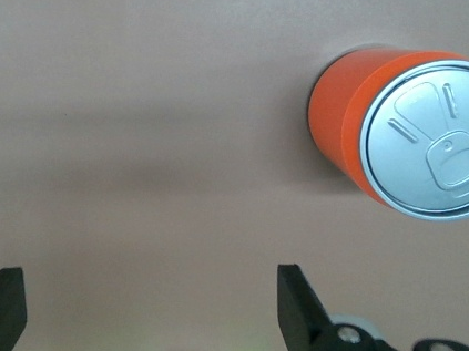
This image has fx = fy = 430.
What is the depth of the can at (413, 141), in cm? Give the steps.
Actual size ≈ 16.3 cm
Edges: (386, 204), (452, 53)
Size in the image = √((452 − 386)² + (204 − 53)²) = 165 px
Depth = focal length × actual size ÷ size in the image = 430 × 16.3 ÷ 165 = 42.5 cm
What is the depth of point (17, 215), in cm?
69.6
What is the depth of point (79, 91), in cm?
65.3
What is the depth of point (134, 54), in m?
0.636
